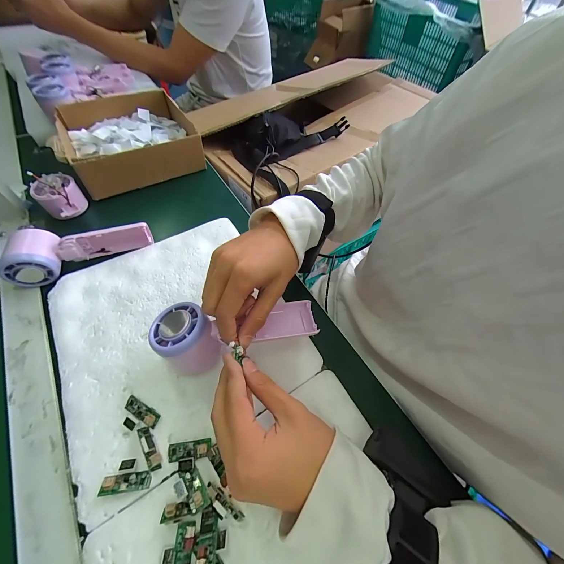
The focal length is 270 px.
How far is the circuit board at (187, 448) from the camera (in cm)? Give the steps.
Endpoints: (168, 453), (211, 447)
True size: about 4.1 cm
Size in pixels = sqrt((211 - 168)^2 + (453 - 447)^2) = 43 px
Distance from the camera = focal length * true size / size in pixels = 270 * 4.1 / 43 = 25.7 cm
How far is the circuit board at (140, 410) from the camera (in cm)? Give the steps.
Endpoints: (126, 401), (158, 422)
True size: about 3.7 cm
Size in pixels = sqrt((158 - 126)^2 + (422 - 401)^2) = 38 px
Distance from the camera = focal length * true size / size in pixels = 270 * 3.7 / 38 = 26.3 cm
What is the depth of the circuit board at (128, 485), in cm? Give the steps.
Endpoints: (100, 486), (151, 478)
True size: about 4.5 cm
Size in pixels = sqrt((151 - 100)^2 + (486 - 478)^2) = 52 px
Distance from the camera = focal length * true size / size in pixels = 270 * 4.5 / 52 = 23.4 cm
